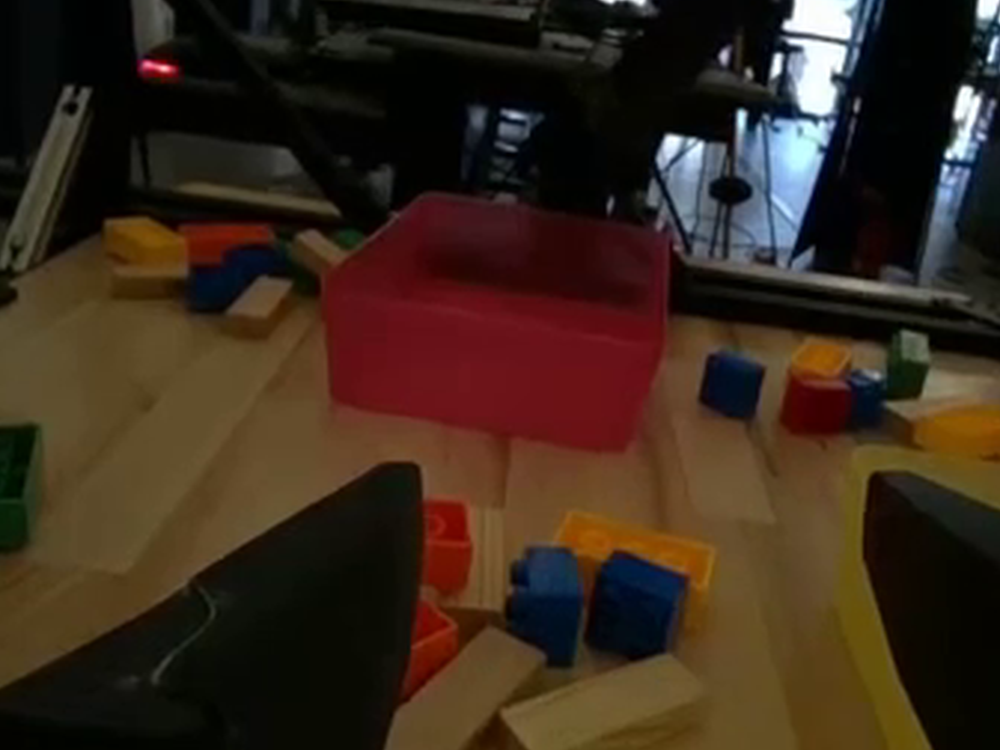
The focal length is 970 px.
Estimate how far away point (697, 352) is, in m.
0.69
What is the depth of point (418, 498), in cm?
10.5
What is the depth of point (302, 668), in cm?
7.3
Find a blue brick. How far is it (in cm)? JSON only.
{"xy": [549, 596], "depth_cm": 34.5}
